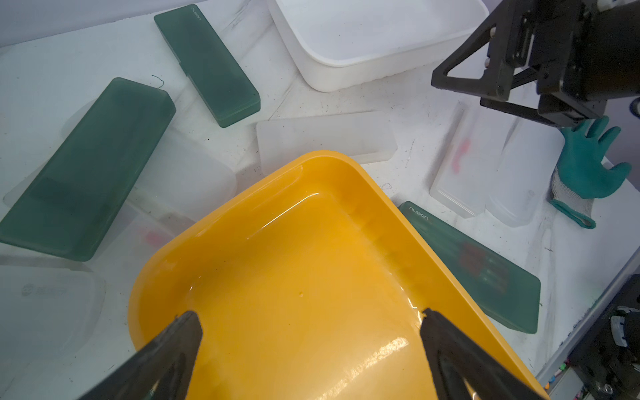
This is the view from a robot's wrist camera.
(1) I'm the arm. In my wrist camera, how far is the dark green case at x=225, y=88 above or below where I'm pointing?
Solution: up: 73mm
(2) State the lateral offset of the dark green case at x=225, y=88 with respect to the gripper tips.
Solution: left: 126mm
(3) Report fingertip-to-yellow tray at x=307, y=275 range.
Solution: 178mm
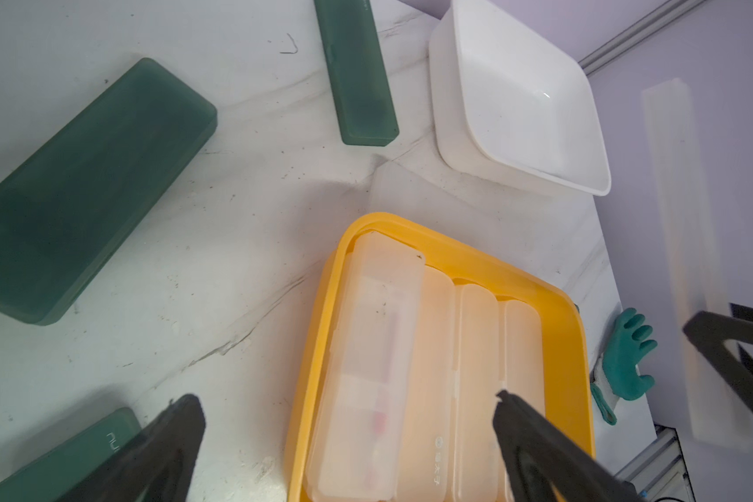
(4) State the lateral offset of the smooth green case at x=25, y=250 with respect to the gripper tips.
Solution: left: 209mm
